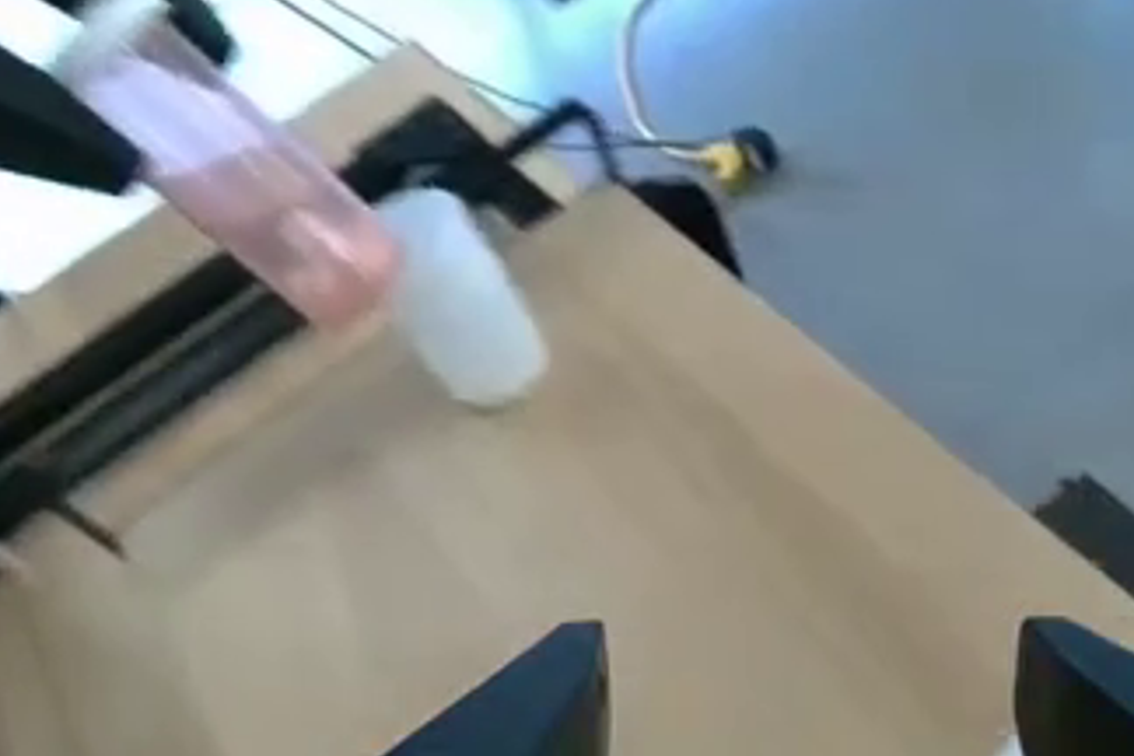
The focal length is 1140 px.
Input: Suppose wrapping paper unrolled sideways across the frame reached the pink bottle @ <236, 173> first and the white bottle @ <463, 316> second. Which edge, right or left, did it start at?
Output: left
Input: Suppose you tipped the photo onto its side so its top edge faced right. Which of the pink bottle @ <236, 173> or the white cap @ <120, 8> would sit nearer the right edge?
Output: the white cap
Input: To help someone find the white cap @ <120, 8>, should I tell them to look left of the white bottle @ <463, 316> in the image?
Output: yes
Input: To slide the white cap @ <120, 8> away from the centre of the photo, which side of it should you push on, left or right?
Output: right
Input: Rotate this image 180 degrees: would the pink bottle @ <236, 173> then appear lower than the white cap @ <120, 8>?
Output: no
